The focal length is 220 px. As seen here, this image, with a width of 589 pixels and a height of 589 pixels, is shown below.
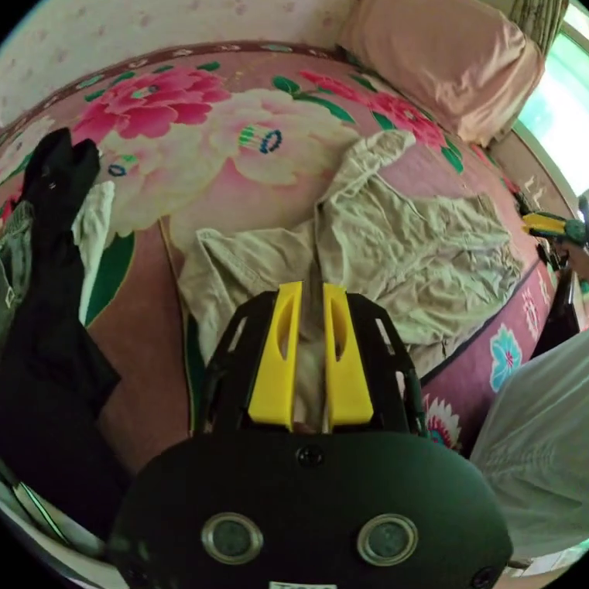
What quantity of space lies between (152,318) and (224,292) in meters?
0.108

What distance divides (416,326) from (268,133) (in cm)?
49.0

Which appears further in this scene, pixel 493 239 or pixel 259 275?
pixel 493 239

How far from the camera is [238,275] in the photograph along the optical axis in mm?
251

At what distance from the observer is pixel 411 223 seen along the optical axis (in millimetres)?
342

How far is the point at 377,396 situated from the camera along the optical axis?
0.064 meters

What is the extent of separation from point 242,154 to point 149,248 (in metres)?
0.255

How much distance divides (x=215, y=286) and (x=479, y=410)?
0.495 m

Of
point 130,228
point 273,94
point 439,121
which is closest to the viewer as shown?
point 130,228

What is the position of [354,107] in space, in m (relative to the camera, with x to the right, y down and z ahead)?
(0.195, -0.639, 0.565)

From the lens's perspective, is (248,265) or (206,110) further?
(206,110)

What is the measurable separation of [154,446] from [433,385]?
1.294ft

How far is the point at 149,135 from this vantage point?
0.355 m

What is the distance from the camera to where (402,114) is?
0.656 m

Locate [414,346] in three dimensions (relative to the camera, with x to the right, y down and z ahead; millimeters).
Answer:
(163, 72, 266)

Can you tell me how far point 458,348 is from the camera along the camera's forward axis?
31.4 centimetres

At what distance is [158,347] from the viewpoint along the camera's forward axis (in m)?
0.233

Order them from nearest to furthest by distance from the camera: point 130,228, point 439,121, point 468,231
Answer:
point 130,228 < point 468,231 < point 439,121

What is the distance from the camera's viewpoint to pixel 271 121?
1.429 feet

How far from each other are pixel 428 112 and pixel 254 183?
109.8 cm

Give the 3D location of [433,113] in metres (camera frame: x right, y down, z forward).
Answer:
(0.677, -0.906, 0.713)

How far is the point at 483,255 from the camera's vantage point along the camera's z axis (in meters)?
0.368

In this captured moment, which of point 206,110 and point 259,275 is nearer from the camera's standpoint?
point 259,275
